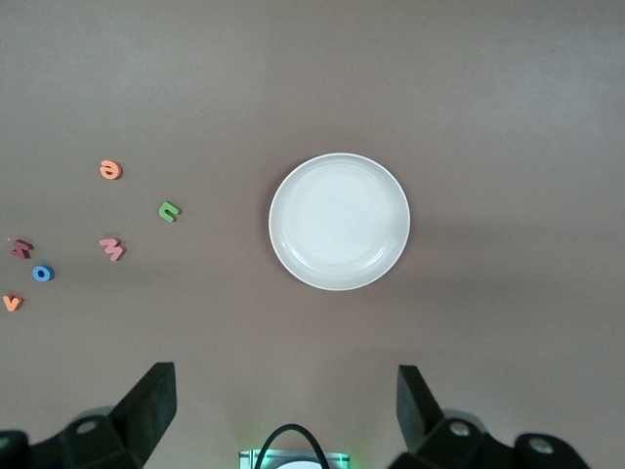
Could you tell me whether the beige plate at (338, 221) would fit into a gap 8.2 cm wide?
Nope
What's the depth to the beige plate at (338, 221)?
Approx. 54.9 cm
